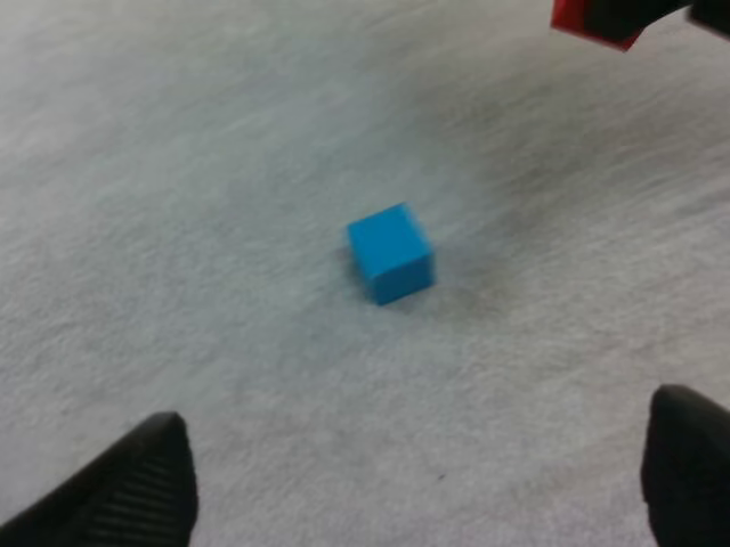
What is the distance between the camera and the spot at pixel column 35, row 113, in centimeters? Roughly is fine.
approx. 45 centimeters
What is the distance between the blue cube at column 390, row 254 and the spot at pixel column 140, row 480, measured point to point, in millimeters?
approx. 270 millimeters
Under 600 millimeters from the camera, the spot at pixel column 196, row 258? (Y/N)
Y
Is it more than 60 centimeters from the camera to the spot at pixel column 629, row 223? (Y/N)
N
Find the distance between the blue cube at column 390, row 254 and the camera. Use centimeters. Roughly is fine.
approx. 35 centimeters
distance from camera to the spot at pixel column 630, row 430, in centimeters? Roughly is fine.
approx. 33 centimeters
